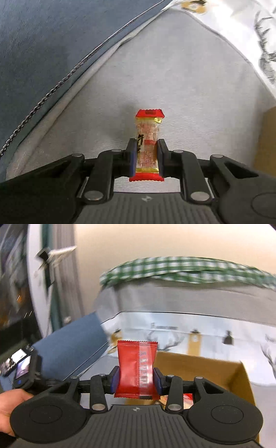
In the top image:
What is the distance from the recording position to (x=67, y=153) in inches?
7.35

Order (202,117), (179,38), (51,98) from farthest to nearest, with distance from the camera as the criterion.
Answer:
(179,38), (202,117), (51,98)

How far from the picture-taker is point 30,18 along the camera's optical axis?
9.0cm

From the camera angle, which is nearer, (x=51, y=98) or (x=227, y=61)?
(x=51, y=98)

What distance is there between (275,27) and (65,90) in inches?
19.92

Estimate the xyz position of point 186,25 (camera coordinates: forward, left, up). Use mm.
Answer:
(308, -92, 165)

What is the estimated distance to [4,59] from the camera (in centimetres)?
9.1

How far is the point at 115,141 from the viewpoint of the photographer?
20.4cm

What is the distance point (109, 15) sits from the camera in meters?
0.161

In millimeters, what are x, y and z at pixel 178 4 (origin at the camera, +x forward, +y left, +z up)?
(341, -87, 236)

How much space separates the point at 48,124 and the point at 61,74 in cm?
6.3

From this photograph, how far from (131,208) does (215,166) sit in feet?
0.162

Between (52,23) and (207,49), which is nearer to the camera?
(52,23)

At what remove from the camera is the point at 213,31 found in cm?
31.5

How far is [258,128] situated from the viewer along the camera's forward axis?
271 millimetres

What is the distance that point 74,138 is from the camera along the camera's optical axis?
195 mm

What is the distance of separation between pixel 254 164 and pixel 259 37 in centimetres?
33.7

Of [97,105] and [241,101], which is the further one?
[241,101]

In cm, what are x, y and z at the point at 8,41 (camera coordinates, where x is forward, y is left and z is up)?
(8.5, 8.2, 4.2)

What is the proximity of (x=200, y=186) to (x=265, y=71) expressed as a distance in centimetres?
40.1

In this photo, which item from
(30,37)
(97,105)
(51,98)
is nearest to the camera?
(30,37)

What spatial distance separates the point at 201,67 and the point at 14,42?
0.264m

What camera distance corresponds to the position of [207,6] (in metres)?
0.342
